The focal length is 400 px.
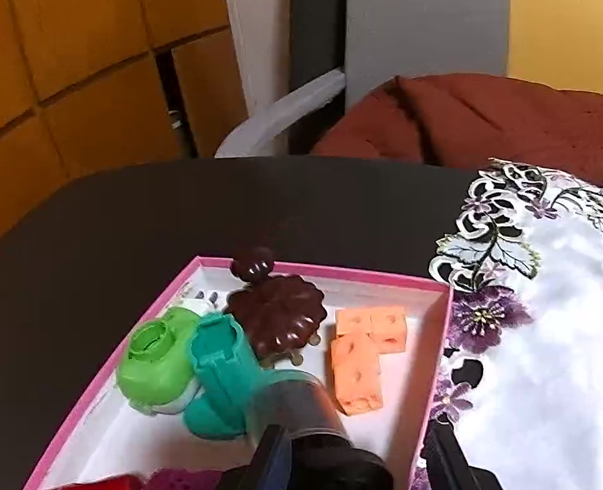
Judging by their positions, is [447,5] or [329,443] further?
[447,5]

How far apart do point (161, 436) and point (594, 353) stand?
0.873 ft

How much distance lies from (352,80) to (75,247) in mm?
740

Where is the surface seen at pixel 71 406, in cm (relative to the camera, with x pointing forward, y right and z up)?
(23.6, -17.2, -10.5)

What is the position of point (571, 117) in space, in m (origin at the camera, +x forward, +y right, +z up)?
(0.550, 0.447, 0.251)

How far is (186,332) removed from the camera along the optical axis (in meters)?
0.220

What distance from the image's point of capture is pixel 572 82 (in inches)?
25.98

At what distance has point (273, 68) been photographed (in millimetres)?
1312

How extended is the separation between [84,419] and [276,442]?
0.168 meters

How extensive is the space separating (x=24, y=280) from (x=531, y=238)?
55.2cm

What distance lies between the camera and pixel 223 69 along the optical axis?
1.259 meters

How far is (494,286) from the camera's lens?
24.1 cm

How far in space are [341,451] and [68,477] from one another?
178 mm

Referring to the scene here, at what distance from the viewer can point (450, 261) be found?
27.1 centimetres

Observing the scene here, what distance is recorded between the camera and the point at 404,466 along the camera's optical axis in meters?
0.157

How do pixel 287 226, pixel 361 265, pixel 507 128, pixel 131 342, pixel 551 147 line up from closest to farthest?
pixel 131 342
pixel 361 265
pixel 287 226
pixel 551 147
pixel 507 128

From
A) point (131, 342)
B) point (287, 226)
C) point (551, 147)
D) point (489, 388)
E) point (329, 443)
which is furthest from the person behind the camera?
point (551, 147)

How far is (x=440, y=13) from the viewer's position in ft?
2.450

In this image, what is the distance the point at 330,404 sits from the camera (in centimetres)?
16.0

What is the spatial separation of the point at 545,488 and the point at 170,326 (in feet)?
0.722

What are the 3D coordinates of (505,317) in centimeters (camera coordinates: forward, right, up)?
(21.8, 12.5, -4.2)

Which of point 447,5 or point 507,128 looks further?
point 447,5

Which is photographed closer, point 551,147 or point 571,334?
point 571,334
